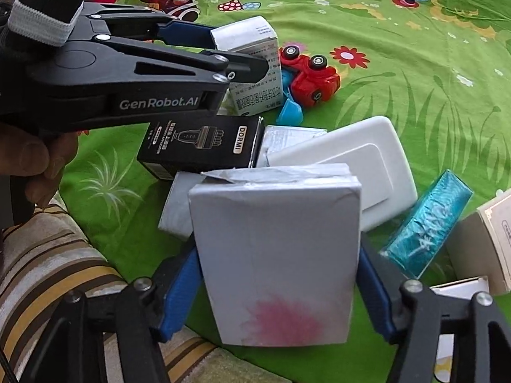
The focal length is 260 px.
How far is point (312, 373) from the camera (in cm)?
11.8
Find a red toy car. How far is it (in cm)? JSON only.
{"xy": [312, 76], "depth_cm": 18.7}
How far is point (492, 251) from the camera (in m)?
0.09
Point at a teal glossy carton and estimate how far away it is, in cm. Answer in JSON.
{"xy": [429, 223], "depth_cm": 12.3}
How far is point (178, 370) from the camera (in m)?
0.10
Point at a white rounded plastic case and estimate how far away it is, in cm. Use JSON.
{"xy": [360, 165], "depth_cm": 13.9}
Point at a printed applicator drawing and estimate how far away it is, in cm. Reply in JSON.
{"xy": [200, 146], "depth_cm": 15.5}
